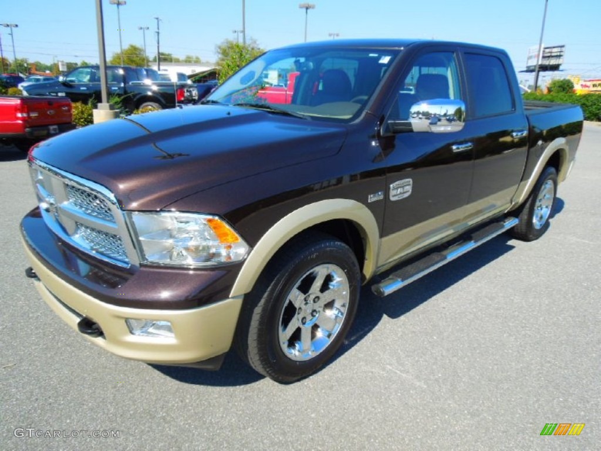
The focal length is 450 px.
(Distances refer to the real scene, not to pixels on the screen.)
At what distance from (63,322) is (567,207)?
670 cm

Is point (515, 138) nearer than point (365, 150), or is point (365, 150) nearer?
point (365, 150)

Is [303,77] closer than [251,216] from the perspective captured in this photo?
No

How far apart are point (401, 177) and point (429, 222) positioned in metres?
0.56

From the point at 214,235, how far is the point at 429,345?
1760 mm

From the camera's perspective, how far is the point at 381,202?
2.68m

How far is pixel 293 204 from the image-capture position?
7.20 feet

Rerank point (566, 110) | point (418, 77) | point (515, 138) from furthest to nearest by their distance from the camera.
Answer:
1. point (566, 110)
2. point (515, 138)
3. point (418, 77)

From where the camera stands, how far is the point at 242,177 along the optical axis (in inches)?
81.1

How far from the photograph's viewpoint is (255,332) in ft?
7.27

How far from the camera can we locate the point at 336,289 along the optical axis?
264cm

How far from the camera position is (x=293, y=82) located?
3352 mm

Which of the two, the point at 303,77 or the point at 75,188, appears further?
the point at 303,77

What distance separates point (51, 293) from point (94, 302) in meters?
0.58

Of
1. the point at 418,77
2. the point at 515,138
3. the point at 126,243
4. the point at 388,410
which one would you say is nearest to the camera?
the point at 126,243

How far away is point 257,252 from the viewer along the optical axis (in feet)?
6.74

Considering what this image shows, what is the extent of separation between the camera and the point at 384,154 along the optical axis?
266 cm

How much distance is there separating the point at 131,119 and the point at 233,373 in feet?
5.61

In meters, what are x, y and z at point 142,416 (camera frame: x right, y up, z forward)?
(-0.80, -0.96, 2.29)

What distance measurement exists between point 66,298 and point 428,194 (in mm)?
2230

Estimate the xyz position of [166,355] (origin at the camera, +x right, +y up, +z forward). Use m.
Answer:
(-0.61, -0.59, 2.05)

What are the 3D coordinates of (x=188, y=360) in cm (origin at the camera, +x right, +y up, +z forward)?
(-52, -63, 209)

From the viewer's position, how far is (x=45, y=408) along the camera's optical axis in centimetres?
230
